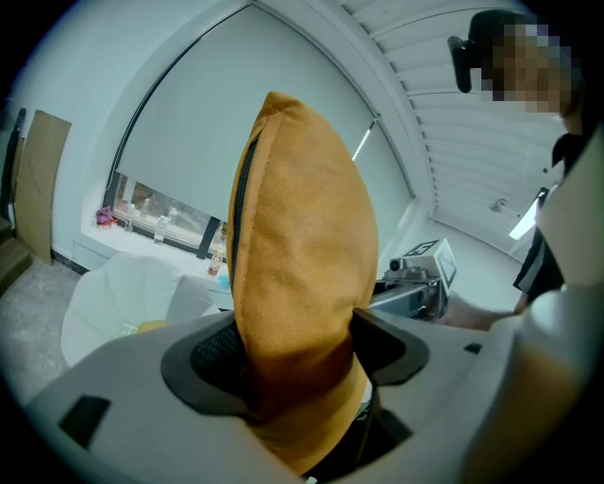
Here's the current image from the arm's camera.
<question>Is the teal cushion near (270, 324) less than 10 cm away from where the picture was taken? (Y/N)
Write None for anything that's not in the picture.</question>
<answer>None</answer>
<question>Depth estimate for pixel (340, 216), please. Use cm. Digits only.</question>
<answer>7.5</answer>
<question>Quick sanity check: pixel (283, 168) more than 3.1 cm out from the camera? (Y/N)</question>
<answer>Y.</answer>
<question>Give a pixel on a cushion, and its distance along the optical axis in cm. Write None for anything that's not in the picture.</question>
<answer>(302, 228), 6.5 cm</answer>
